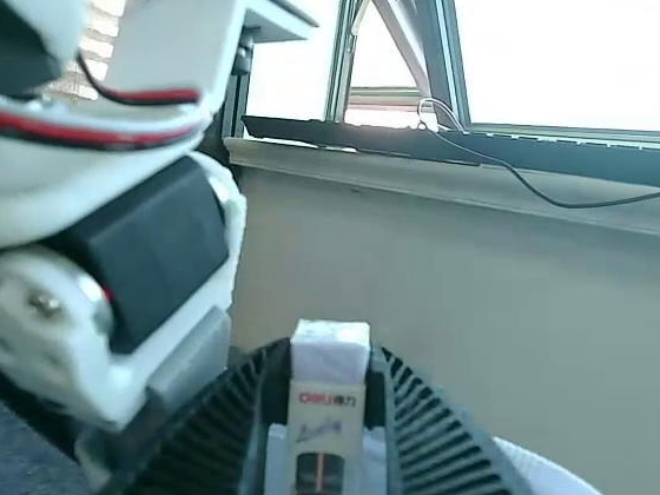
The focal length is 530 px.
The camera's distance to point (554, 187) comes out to three hundred forty-seven millimetres.
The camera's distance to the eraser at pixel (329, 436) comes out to one hundred twenty millimetres.
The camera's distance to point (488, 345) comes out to four hundred twenty-seven millimetres.
